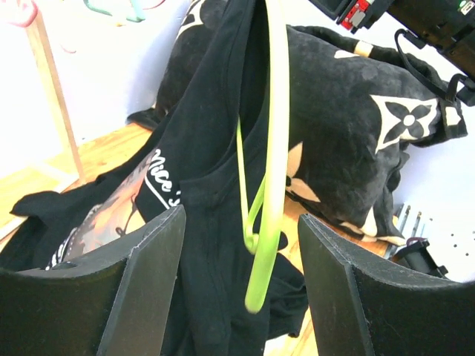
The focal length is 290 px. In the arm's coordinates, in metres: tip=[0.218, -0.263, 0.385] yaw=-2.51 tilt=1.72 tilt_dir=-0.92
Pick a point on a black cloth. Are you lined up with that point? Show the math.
Black cloth: pixel (185, 166)
Spot straight below the gripper: (208, 337)
Offset right in the image ≈ -0.043 m
Offset up in the image ≈ 0.112 m
Image right, in the arm's axes = (cos(yaw), sin(yaw)) = (cos(-2.51), sin(-2.51)) = (-0.807, -0.590)
Image up, in the arm's axes = (-sin(yaw), cos(yaw)) = (0.590, -0.807)
Move = offset right * image right + offset up * image up = -0.043 * (-0.807, -0.590) + 0.112 * (0.590, -0.807) = (0.101, -0.065) m
Goal = tip + move = (0.218, -0.263) + (0.101, -0.065) = (0.319, -0.328) m
Length of the move = sqrt(0.101^2 + (-0.065)^2) = 0.120 m
Lined up (within 0.02 m)? 0.120 >= 0.02, so no
